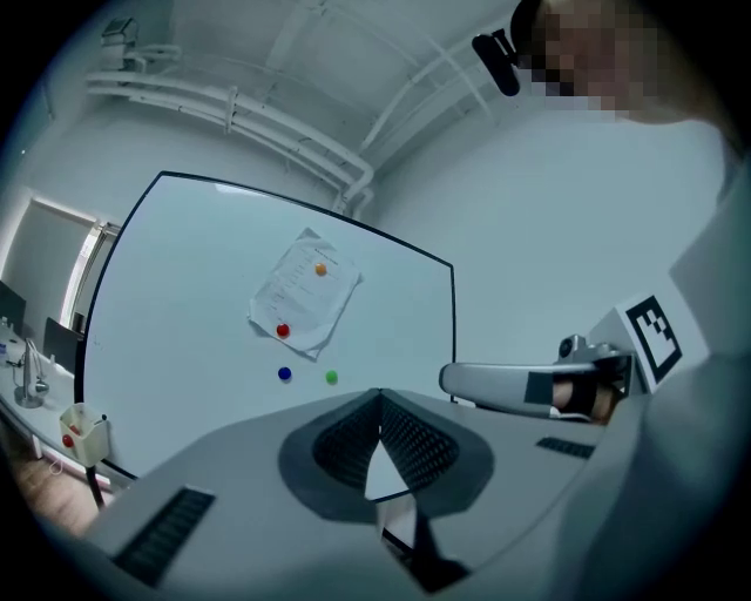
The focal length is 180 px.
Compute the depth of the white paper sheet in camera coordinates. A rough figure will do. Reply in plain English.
Its depth is about 0.44 metres.
